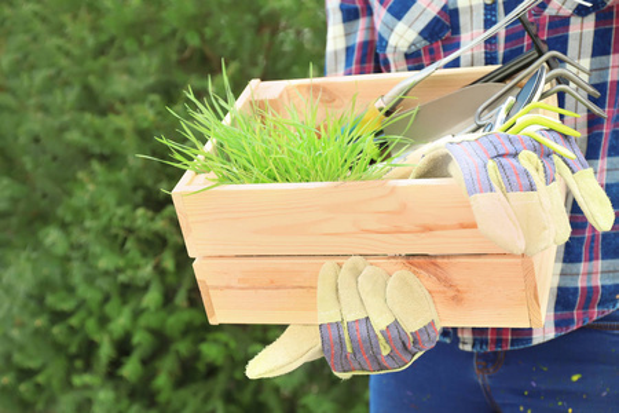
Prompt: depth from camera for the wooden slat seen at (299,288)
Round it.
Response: 1.11m

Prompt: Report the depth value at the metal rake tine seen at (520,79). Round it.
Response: 1.18m

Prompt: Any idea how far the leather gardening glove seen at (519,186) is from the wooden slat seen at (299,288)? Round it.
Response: 0.24m

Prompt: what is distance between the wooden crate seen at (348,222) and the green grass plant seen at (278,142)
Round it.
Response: 0.12m

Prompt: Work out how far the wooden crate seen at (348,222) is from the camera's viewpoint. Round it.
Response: 1.07m

